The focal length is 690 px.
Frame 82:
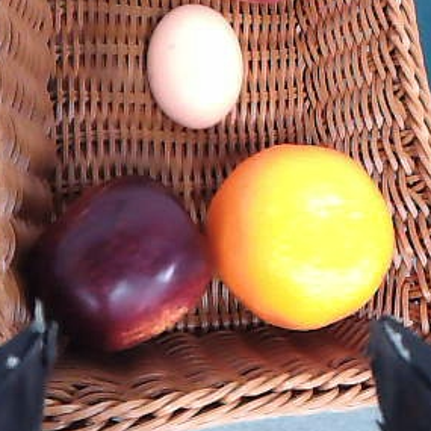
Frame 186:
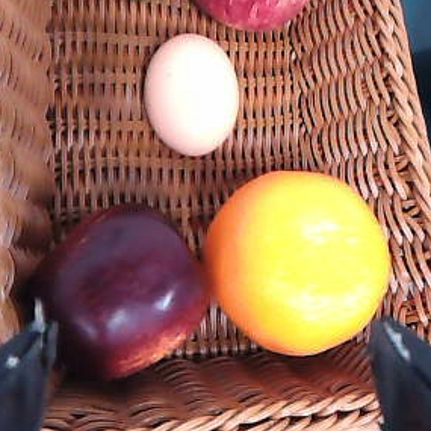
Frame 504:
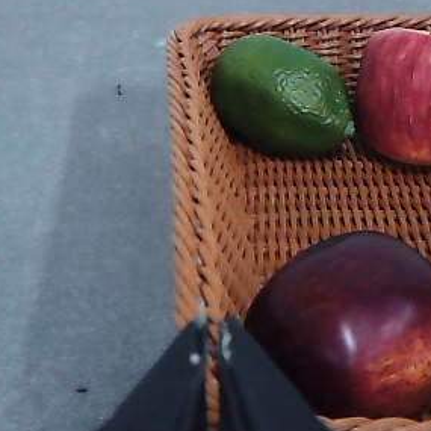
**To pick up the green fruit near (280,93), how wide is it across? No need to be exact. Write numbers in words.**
six centimetres

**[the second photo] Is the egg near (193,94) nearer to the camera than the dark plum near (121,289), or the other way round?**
the dark plum

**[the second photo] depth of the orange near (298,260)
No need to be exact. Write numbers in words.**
twenty-seven centimetres

